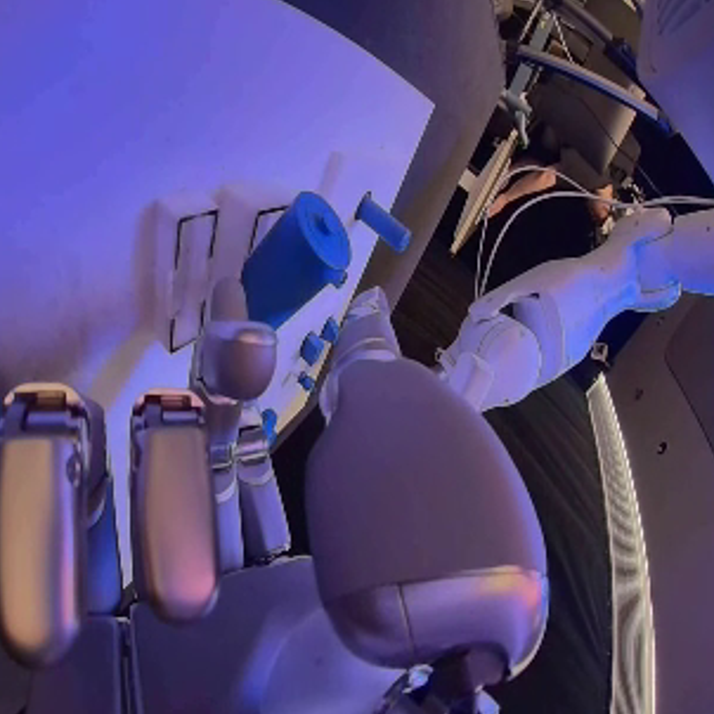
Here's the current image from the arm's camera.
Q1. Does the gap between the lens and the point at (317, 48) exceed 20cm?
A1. no

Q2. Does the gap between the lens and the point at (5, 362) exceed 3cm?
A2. yes

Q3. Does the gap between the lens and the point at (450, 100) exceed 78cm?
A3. no

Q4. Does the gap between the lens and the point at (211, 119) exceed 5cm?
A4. yes

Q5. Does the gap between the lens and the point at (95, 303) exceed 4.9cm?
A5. yes

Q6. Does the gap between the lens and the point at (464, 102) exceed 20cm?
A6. yes

